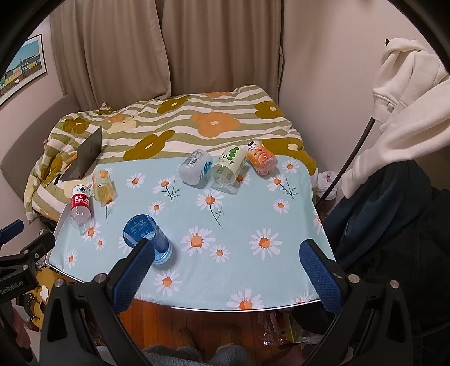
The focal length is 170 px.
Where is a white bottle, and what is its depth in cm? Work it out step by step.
Location: (197, 164)
Opposite edges: (182, 180), (208, 153)
Size in pixels = √((208 - 182)² + (180 - 153)²) = 37 px
Actual size ≈ 9.3 cm
Distance = focal length × actual size / size in pixels = 170 × 9.3 / 37 = 42.7 cm
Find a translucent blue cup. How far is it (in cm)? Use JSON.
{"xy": [141, 226], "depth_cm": 29.6}
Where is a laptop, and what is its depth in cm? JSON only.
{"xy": [89, 149], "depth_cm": 75.6}
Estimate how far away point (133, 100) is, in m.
1.353
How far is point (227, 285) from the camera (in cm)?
27.7
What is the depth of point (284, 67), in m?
1.120
